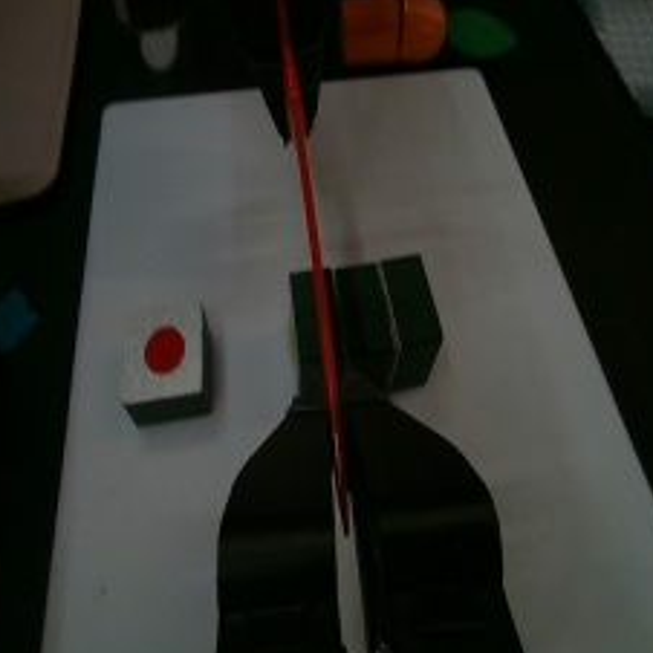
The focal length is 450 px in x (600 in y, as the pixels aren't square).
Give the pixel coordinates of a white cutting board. [530, 469]
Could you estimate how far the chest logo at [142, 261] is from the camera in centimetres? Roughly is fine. no chest logo in this image
